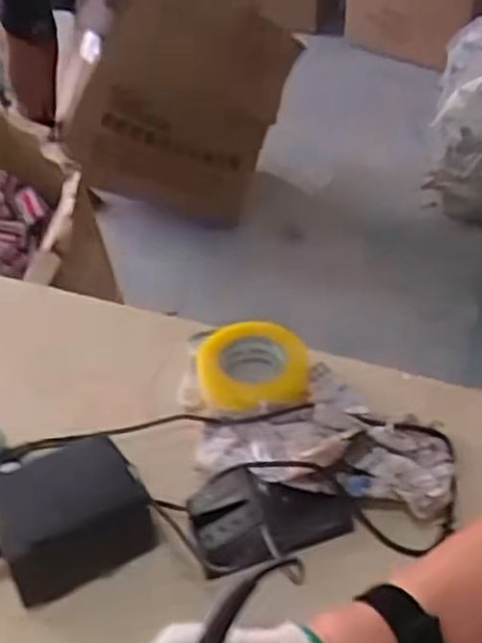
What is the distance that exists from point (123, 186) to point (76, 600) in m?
1.777

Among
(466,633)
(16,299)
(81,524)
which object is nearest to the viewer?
(466,633)

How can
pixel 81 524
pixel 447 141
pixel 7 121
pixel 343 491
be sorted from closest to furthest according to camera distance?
pixel 81 524 < pixel 343 491 < pixel 7 121 < pixel 447 141

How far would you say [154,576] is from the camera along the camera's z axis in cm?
71.8

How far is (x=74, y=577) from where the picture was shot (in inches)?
27.70

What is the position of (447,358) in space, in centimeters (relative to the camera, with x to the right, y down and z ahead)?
(58.1, 10.5, 206.3)

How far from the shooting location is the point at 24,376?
36.09 inches

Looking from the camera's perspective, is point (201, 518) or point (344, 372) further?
point (344, 372)

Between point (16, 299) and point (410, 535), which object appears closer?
point (410, 535)

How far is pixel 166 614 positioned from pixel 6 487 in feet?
0.641

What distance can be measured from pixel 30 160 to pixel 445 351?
1.204 metres

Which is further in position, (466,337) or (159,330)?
(466,337)

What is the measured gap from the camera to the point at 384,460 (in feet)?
2.559

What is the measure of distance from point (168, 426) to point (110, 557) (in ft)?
0.592

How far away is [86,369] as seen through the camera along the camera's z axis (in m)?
0.931

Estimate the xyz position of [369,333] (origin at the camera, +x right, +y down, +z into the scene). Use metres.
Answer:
(0.371, 0.036, 2.121)

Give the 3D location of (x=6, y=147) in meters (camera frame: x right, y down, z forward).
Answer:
(-0.532, -0.392, 1.716)

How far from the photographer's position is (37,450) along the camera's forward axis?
78.7 centimetres

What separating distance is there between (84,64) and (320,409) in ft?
5.535

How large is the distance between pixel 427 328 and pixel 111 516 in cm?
156.7

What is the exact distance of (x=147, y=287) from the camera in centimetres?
225.0

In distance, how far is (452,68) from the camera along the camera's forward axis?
2.560 metres

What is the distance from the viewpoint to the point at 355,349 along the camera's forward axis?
210.9 cm
